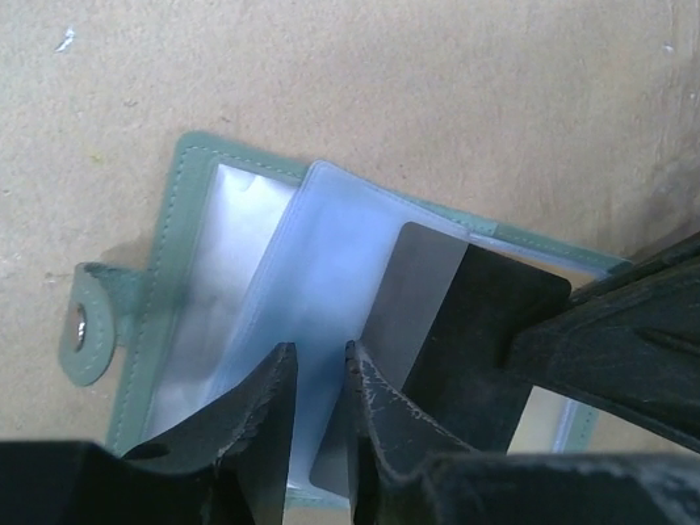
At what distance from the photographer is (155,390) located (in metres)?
0.146

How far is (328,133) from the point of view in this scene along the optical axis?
0.487 feet

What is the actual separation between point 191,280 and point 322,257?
0.038m

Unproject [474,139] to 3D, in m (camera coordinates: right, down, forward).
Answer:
(0.039, -0.039, 0.162)

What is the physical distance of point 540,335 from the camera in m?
0.143

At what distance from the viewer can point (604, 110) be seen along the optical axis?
0.569 ft

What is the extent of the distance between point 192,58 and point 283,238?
5.4 centimetres

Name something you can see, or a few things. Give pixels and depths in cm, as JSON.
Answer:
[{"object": "grey-green card holder", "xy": [191, 198], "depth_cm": 14.0}]

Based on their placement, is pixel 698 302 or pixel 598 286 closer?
pixel 698 302

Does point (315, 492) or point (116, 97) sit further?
point (315, 492)

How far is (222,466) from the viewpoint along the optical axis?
0.061m

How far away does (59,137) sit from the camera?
0.424ft

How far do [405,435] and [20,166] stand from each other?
0.116m

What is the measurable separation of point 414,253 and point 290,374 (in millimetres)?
55

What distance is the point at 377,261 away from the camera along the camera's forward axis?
152 mm

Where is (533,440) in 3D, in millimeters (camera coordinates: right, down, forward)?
(68, 66, 188)

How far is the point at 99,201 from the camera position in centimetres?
13.4
